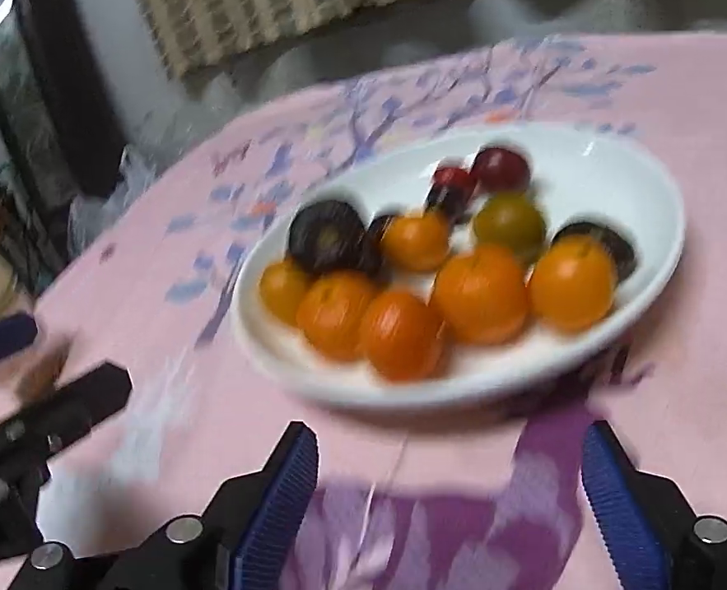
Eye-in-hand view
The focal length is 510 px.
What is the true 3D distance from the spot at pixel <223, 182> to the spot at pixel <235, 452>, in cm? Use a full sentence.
The 3D distance between the spot at pixel <223, 182> and the spot at pixel <235, 452> comes to 39.2 cm.
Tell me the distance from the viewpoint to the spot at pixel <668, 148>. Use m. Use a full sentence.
From the viewpoint of this photo, the spot at pixel <668, 148> is 0.307 m away.
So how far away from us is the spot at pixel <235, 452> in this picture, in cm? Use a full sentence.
The spot at pixel <235, 452> lies at roughly 23.9 cm from the camera.
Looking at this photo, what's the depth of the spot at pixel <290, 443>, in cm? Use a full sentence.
Looking through the camera, the spot at pixel <290, 443> is about 10.5 cm away.
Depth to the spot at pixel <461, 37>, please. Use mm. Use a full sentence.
Seen from the camera, the spot at pixel <461, 37> lies at a depth of 999 mm.
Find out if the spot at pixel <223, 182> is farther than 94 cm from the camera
No
